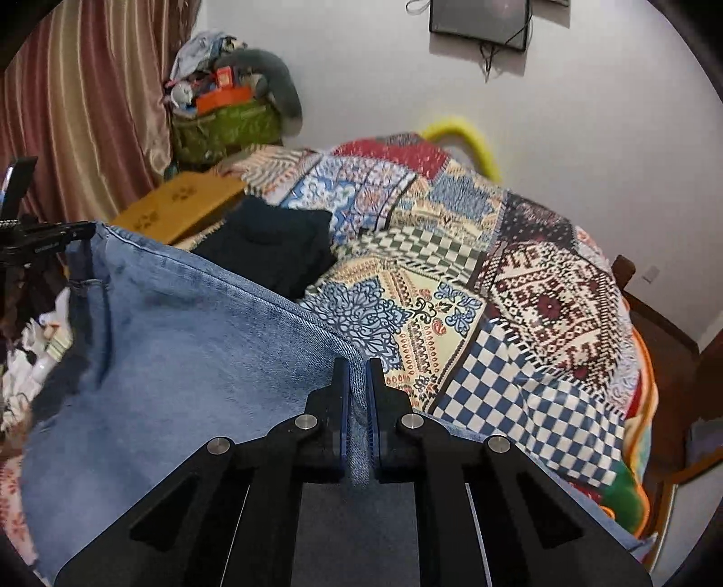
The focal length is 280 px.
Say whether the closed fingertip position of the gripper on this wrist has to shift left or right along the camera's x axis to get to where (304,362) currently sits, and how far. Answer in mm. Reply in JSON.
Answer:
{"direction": "left", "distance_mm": 24}

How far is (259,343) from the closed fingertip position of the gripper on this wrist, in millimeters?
50

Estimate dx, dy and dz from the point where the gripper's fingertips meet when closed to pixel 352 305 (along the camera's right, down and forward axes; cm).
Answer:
(-0.2, -3.1, 14.1)

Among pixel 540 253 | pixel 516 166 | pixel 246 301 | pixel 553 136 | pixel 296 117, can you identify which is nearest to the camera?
pixel 246 301

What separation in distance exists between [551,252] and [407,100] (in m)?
1.105

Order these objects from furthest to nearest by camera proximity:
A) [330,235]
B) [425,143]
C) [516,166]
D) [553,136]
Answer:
[516,166]
[553,136]
[425,143]
[330,235]

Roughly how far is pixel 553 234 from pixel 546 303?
16.2cm

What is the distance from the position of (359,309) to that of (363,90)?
4.300ft

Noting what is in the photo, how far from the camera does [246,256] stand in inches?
14.70

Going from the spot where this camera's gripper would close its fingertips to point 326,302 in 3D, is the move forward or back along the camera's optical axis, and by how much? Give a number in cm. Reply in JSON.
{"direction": "forward", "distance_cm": 15.0}

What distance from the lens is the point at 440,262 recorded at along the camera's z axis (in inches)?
12.88

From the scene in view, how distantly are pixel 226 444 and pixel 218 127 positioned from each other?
1.497 metres

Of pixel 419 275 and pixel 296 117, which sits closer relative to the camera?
pixel 419 275

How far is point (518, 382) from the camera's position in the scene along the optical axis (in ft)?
0.782

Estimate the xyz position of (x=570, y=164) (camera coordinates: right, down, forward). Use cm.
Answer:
(95.3, -59.5, 84.0)

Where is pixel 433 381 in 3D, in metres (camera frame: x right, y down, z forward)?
(0.071, 0.073, 0.234)

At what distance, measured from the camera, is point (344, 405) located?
8.3cm

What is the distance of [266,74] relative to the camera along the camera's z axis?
103.1 centimetres

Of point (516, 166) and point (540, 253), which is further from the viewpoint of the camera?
point (516, 166)

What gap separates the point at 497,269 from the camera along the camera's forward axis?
0.326 m

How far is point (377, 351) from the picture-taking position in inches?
9.48

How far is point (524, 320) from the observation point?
11.27 inches

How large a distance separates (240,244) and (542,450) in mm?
481

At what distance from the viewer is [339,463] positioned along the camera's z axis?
62mm

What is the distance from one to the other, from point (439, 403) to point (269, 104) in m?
1.643

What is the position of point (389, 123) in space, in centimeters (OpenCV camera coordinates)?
(17.7, -86.3, 115.8)

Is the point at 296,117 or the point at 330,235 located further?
the point at 296,117
